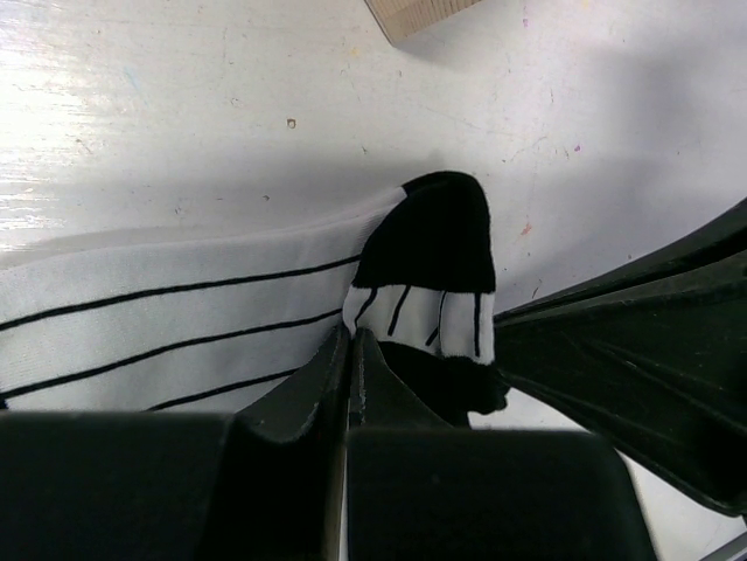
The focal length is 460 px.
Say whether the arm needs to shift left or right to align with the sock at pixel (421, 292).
It's right for the sock at pixel (421, 292).
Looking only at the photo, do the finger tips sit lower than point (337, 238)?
Yes.
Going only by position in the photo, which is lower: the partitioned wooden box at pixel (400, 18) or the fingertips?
The fingertips are lower in the photo.
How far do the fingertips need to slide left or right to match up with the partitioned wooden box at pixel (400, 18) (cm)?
Should be 1.3cm right.
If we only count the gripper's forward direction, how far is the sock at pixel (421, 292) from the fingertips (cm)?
Still 1.4cm.
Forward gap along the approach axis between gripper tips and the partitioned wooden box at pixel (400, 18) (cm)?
Estimated 6.0cm.
